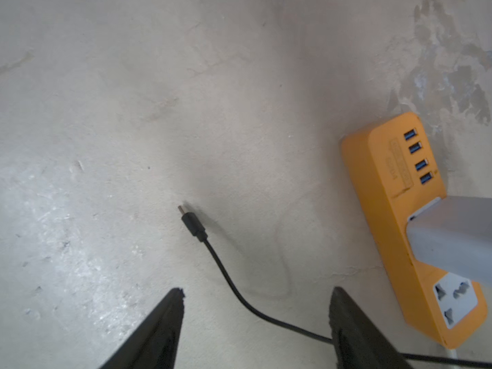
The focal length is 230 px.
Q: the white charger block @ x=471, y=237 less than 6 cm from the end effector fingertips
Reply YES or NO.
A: NO
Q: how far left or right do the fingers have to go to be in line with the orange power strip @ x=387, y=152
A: right: 0.089 m
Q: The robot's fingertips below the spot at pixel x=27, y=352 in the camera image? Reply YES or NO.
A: NO
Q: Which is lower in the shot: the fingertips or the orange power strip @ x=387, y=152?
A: the fingertips
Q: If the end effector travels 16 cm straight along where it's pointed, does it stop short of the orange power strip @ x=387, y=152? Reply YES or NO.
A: NO
